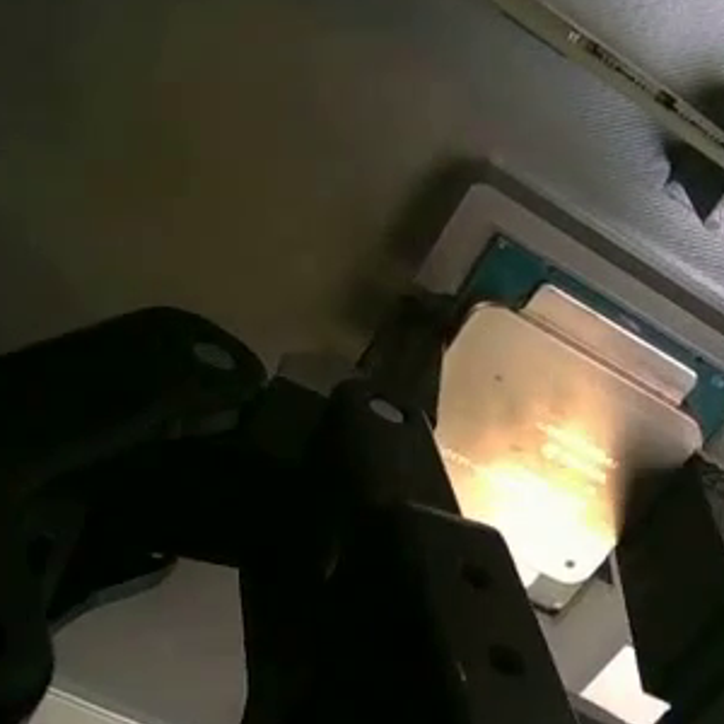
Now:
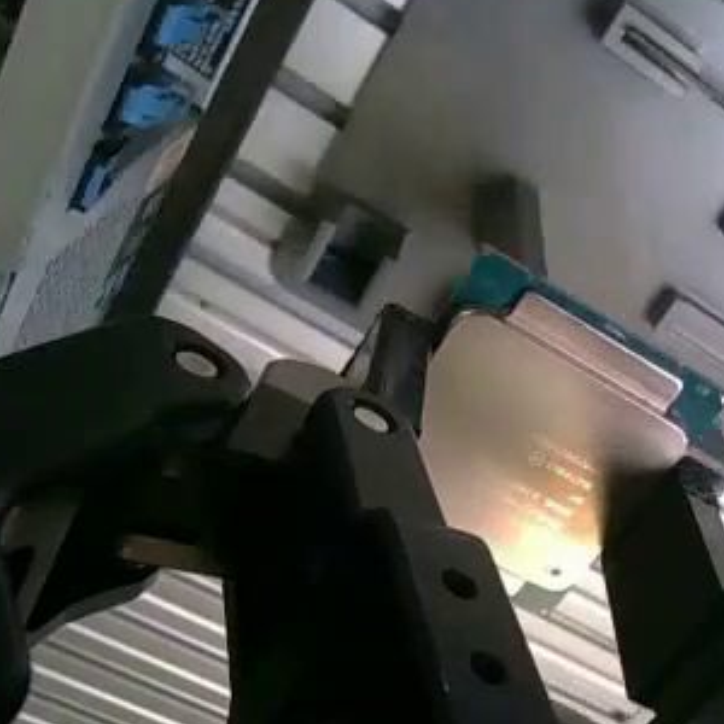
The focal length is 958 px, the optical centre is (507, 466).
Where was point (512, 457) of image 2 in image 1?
moved
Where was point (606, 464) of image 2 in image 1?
moved
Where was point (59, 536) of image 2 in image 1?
on the gripper
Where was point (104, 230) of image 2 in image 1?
out of view
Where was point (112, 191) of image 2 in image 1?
out of view
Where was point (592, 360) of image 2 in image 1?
moved
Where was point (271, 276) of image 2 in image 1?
out of view
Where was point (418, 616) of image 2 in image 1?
on the gripper
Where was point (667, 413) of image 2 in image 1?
moved
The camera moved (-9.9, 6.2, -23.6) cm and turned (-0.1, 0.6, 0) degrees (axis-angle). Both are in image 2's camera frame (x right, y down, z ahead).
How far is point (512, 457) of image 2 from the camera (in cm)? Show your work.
In image 1: it moved, so can't triangulate
Estimated depth: about 14.6 cm
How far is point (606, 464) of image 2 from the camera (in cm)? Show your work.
In image 1: it moved, so can't triangulate
Estimated depth: about 14.7 cm
